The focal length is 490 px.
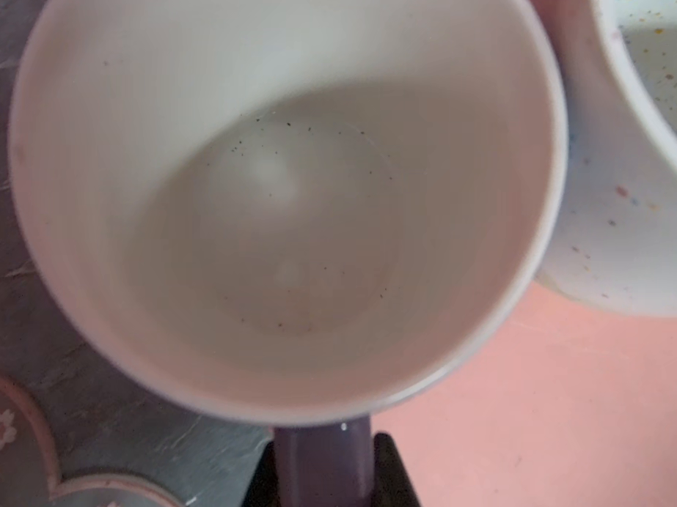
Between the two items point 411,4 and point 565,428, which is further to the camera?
point 565,428

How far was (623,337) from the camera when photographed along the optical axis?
0.523ft

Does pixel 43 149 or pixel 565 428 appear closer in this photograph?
pixel 43 149

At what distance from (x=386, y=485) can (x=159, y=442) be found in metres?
0.100

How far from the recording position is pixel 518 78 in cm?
8.3

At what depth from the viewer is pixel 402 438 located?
0.156 m

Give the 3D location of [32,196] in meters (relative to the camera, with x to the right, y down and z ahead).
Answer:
(-0.047, -0.008, 0.075)

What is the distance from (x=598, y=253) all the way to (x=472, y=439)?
77 millimetres

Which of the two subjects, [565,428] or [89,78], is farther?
[565,428]

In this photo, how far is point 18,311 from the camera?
161mm

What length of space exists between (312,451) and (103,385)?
106mm

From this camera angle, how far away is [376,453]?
88 millimetres

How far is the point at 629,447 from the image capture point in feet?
0.513

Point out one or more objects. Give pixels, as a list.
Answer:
- lavender cup (284,143)

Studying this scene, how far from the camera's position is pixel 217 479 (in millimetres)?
156

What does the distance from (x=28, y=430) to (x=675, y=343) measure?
19.8 cm

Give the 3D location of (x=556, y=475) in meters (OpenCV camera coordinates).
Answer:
(0.063, 0.059, 0.155)

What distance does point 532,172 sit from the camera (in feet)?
0.261
